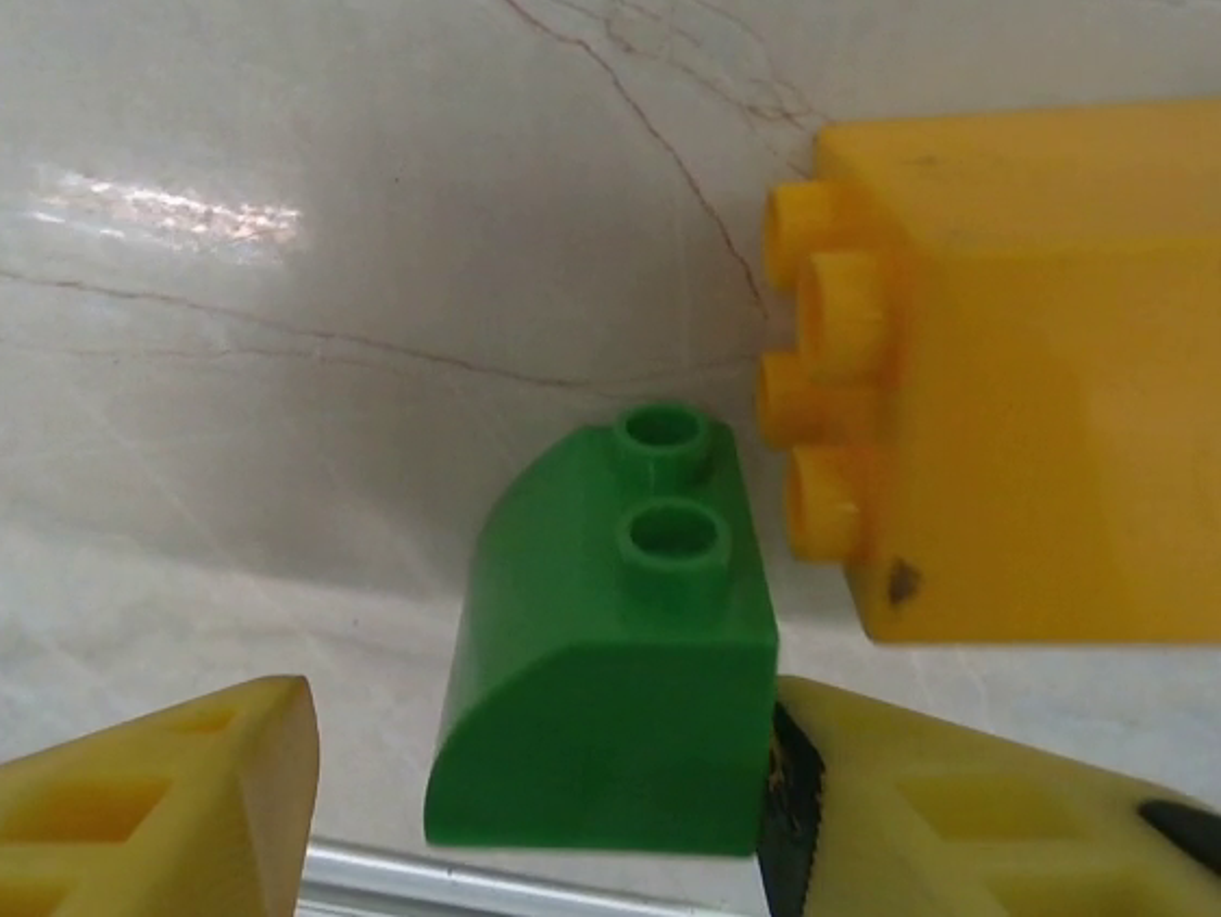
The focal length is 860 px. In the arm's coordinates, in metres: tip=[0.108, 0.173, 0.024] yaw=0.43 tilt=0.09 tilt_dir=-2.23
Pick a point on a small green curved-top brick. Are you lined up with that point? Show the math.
Small green curved-top brick: pixel (605, 668)
Going straight down, the gripper lands at: (529, 720)
Offset right in the image ≈ 0.008 m
Offset up in the image ≈ 0.022 m
Image right, in the arm's axes = (cos(yaw), sin(yaw)) = (cos(0.43), sin(0.43)) = (0.909, 0.417)
Image up, in the arm's axes = (-sin(yaw), cos(yaw)) = (-0.417, 0.909)
Move = offset right × image right + offset up × image up = 0.008 × (0.909, 0.417) + 0.022 × (-0.417, 0.909) = (-0.002, 0.023) m
Goal = tip + move = (0.108, 0.173) + (-0.002, 0.023) = (0.106, 0.196) m
Length of the move = √((-0.002)² + 0.023²) = 0.023 m
Lined up (within 0.02 m)? 0.023 ≥ 0.02, so no
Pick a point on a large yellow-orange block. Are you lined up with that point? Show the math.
Large yellow-orange block: pixel (1026, 374)
Going straight down, the gripper lands at: (529, 720)
Offset right in the image ≈ 0.035 m
Offset up in the image ≈ 0.049 m
Image right, in the arm's axes = (cos(yaw), sin(yaw)) = (cos(0.43), sin(0.43)) = (0.909, 0.417)
Image up, in the arm's axes = (-sin(yaw), cos(yaw)) = (-0.417, 0.909)
Move = offset right × image right + offset up × image up = 0.035 × (0.909, 0.417) + 0.049 × (-0.417, 0.909) = (0.011, 0.059) m
Goal = tip + move = (0.108, 0.173) + (0.011, 0.059) = (0.119, 0.232) m
Length of the move = √(0.011² + 0.059²) = 0.060 m
Lined up (within 0.02 m)? 0.060 ≥ 0.02, so no
